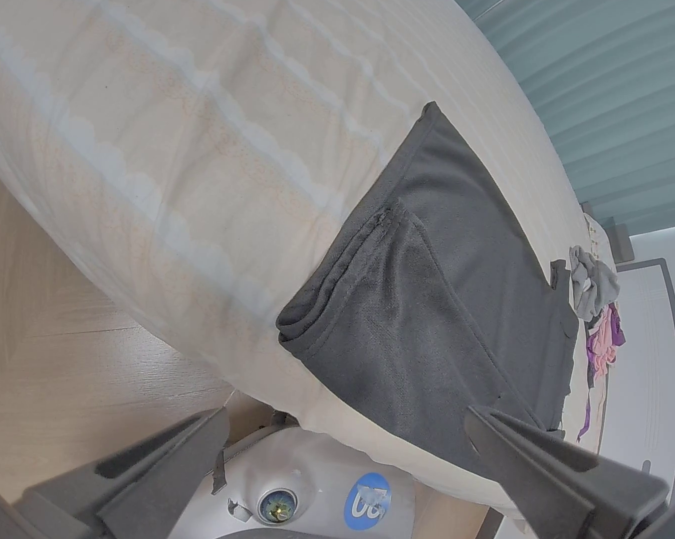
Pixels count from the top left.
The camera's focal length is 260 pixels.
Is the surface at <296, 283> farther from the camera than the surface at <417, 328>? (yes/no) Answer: no
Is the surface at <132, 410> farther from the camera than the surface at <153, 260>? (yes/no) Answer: yes
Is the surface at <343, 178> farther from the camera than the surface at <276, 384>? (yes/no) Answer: yes
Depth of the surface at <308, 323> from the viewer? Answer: about 14.0 centimeters
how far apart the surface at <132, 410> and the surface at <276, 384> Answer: about 45.1 centimeters
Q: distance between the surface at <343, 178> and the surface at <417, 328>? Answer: about 11.9 centimeters
